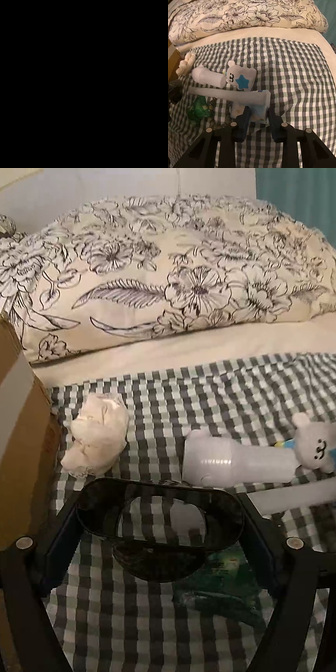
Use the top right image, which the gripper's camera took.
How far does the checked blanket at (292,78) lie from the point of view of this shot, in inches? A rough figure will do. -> 7 in, roughly.
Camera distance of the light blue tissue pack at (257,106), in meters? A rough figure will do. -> Somewhere near 0.11 m.
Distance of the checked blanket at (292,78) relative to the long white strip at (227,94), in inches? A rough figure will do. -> Roughly 6 in.
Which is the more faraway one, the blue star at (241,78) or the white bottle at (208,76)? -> My answer is the white bottle.
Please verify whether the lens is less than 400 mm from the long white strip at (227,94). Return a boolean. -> True
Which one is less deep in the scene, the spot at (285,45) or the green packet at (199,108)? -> It looks like the green packet at (199,108) is nearer.
